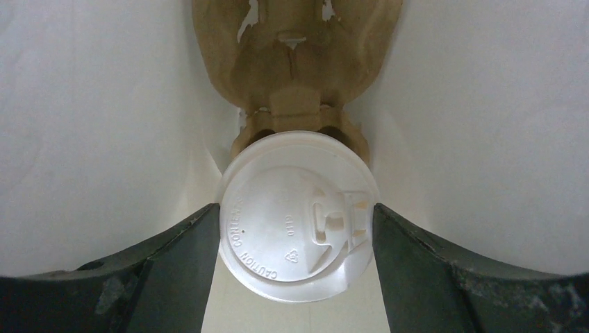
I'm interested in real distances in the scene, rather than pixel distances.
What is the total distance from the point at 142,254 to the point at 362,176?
98 mm

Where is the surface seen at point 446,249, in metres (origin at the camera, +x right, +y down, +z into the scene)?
(0.043, 0.023, 0.087)

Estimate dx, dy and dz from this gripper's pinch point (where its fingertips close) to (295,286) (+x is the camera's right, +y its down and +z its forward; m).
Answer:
(0.000, 0.041, 0.003)

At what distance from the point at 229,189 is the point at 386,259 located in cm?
7.7

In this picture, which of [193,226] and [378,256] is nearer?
[193,226]

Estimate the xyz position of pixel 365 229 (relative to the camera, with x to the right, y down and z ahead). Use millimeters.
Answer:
(33, 29, 145)

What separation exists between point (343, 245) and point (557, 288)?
108mm

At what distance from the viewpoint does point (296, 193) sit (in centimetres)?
14.7

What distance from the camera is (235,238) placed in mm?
145

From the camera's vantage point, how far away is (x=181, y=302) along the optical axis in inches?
3.76

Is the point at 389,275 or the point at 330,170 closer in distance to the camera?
the point at 389,275

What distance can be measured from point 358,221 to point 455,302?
0.079m

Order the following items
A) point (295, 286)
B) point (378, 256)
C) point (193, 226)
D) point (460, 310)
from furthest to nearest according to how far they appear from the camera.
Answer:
point (295, 286)
point (378, 256)
point (193, 226)
point (460, 310)

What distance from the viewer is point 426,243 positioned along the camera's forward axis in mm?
91

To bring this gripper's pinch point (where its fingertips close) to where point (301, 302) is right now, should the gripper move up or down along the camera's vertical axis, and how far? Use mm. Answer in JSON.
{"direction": "down", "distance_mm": 49}

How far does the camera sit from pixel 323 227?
149mm

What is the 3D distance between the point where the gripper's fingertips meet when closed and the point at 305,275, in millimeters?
36

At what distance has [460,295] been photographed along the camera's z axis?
0.213ft

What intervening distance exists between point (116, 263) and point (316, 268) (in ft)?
0.320

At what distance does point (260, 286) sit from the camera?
0.152 meters

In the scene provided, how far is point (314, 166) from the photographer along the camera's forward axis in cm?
14.4

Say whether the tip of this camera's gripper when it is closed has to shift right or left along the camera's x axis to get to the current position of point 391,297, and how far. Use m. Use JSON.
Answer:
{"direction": "right", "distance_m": 0.036}

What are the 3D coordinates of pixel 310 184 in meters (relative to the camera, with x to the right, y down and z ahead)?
(0.007, 0.007, 0.146)

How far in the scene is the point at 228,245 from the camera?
145 mm

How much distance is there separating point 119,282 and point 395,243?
8.6cm

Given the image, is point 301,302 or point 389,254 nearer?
point 389,254

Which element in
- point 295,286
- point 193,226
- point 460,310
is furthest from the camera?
point 295,286
